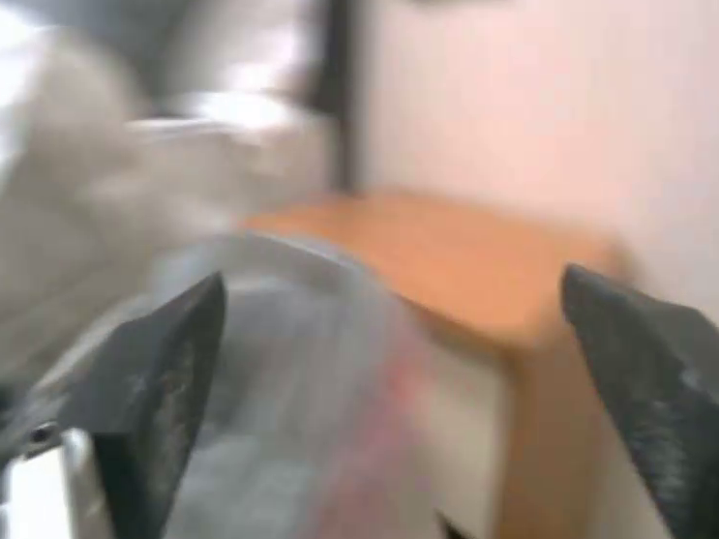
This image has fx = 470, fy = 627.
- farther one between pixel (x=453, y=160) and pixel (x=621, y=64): Pixel (x=453, y=160).
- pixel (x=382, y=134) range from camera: 80.0 cm.
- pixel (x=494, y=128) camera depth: 68.4 cm.
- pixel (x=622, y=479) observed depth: 67.8 cm.
